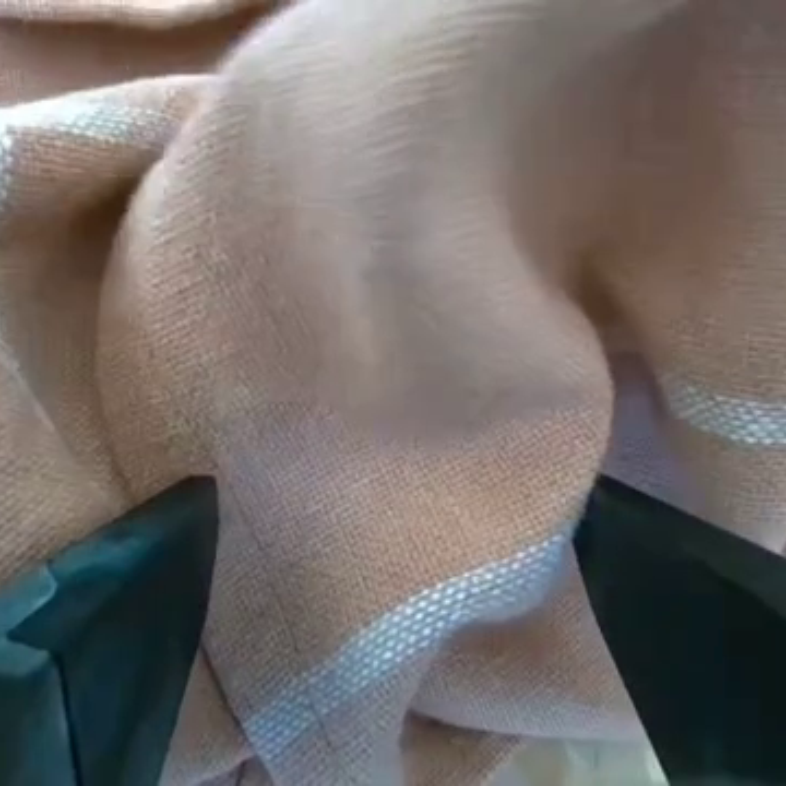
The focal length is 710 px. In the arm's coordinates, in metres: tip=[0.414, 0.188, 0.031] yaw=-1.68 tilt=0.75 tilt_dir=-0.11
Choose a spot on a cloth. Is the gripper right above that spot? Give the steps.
Cloth: pixel (398, 260)
Going straight down, the gripper lands at: (408, 514)
Gap right in the picture ≈ -0.003 m
Gap up in the picture ≈ 0.028 m
Picture right, in the arm's axes = (cos(yaw), sin(yaw)) = (cos(-1.68), sin(-1.68)) = (-0.109, -0.994)
Picture up, in the arm's axes = (-sin(yaw), cos(yaw)) = (0.994, -0.109)
Move = gap right × picture right + gap up × picture up = -0.003 × (-0.109, -0.994) + 0.028 × (0.994, -0.109) = (0.028, 0.000) m
Target = tip + move = (0.414, 0.188) + (0.028, 0.000) = (0.442, 0.188) m
Length of the move = √(0.028² + 0.000²) = 0.028 m
Lined up (within 0.02 m)? 0.028 ≥ 0.02, so no
